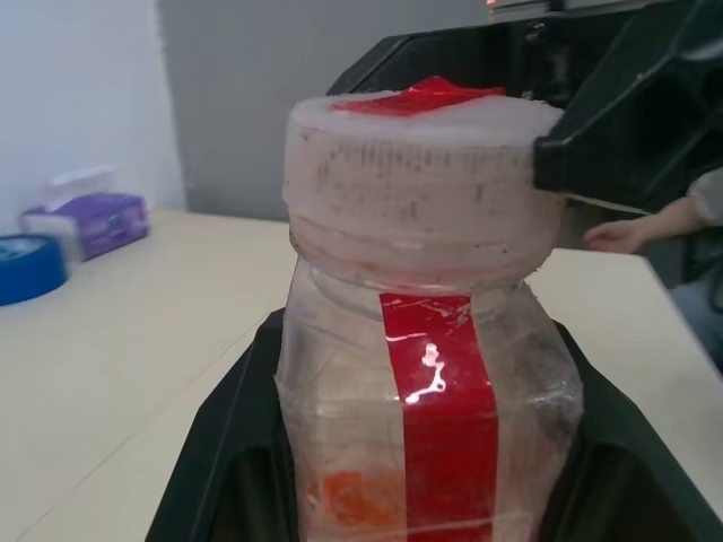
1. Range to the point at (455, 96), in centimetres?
About 6.8 cm.
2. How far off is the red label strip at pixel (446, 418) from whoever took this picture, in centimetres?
About 5.5 cm.
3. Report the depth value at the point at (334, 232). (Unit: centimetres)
About 6.0 cm.
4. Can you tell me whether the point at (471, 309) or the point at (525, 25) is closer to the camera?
The point at (471, 309).
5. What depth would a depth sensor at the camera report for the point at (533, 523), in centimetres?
About 6.3 cm.
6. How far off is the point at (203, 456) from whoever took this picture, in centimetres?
About 5.8 cm.
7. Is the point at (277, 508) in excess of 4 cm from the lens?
Yep.
